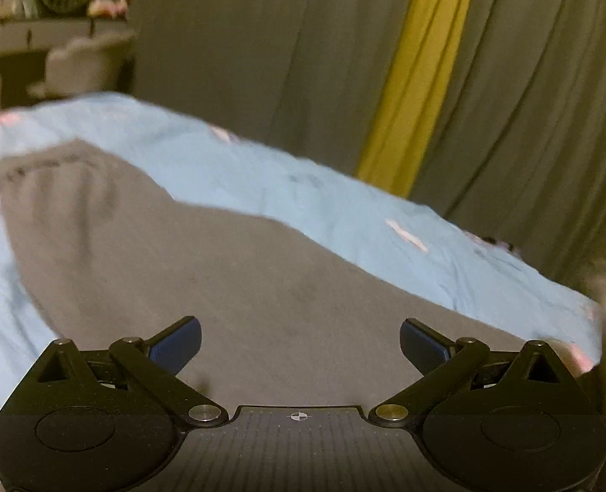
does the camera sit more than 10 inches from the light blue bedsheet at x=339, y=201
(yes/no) yes
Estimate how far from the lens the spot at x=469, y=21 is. 35 inches
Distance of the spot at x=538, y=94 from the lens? 36 inches
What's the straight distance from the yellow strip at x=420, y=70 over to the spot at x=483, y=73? 11 inches
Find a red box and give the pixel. I can't tell, because I don't see any red box.
